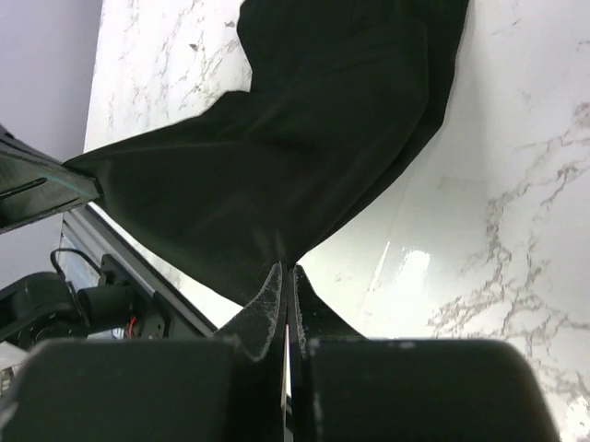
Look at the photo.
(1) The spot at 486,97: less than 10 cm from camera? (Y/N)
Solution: N
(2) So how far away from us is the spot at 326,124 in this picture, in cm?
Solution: 26.9 cm
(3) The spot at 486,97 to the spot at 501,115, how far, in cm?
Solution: 1.5 cm
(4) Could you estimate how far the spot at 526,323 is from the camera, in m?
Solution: 0.206 m
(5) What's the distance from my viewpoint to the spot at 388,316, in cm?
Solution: 26.3 cm
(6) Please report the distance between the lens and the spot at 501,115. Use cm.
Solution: 21.2 cm
